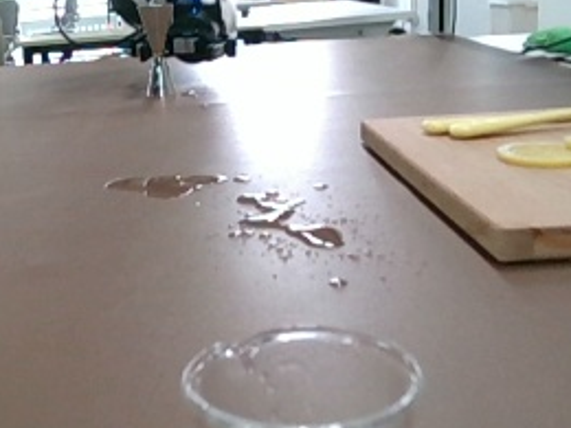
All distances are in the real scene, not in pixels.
**So how far is point (x=293, y=145) from point (x=12, y=391)?**
About 45.7 centimeters apart.

**Is the camera more than 90 centimeters away from point (x=18, y=299)?**
Nope

**Find the depth of point (x=420, y=244).**
Roughly 44.8 centimeters from the viewpoint.

**What depth would a depth sensor at the camera report for point (x=385, y=97)?**
96.7 centimeters from the camera.

**Of point (x=304, y=172) and point (x=12, y=391), which sits deeper in the scene?**
Point (x=304, y=172).

**Tell me the distance from the camera to point (x=293, y=145).**
I'd estimate 72.5 centimeters.

**What's the z-distance of point (x=493, y=361) from the camera?**
It's 31.4 centimeters away.

